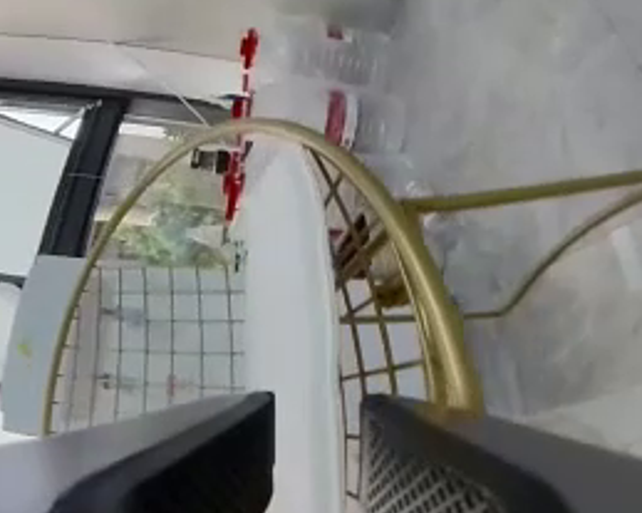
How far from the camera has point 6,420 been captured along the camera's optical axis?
1.438ft

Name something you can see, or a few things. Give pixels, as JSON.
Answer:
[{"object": "chair", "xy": [435, 313]}, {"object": "cushion", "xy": [301, 338]}]

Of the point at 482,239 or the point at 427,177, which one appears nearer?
the point at 482,239

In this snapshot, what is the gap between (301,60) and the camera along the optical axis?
1.059m

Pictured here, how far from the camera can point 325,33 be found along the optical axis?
1072 millimetres

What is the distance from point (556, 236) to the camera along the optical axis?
552 mm

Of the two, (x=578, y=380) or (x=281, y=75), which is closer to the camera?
(x=578, y=380)

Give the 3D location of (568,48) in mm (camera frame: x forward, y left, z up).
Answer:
(506, -422, 341)

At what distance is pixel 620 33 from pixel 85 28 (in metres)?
1.545

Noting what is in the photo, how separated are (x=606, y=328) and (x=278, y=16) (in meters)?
1.206

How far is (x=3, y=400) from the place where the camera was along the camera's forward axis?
44.6 centimetres

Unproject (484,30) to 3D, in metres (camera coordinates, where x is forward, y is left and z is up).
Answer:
(0.709, -0.370, 0.496)

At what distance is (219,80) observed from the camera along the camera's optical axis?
1.363m

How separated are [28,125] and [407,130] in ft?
5.391

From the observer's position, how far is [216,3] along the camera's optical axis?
3.458ft

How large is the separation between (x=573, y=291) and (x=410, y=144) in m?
0.625

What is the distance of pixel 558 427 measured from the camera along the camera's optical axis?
0.516 meters

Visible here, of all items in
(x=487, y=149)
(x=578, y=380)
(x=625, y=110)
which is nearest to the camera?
(x=625, y=110)
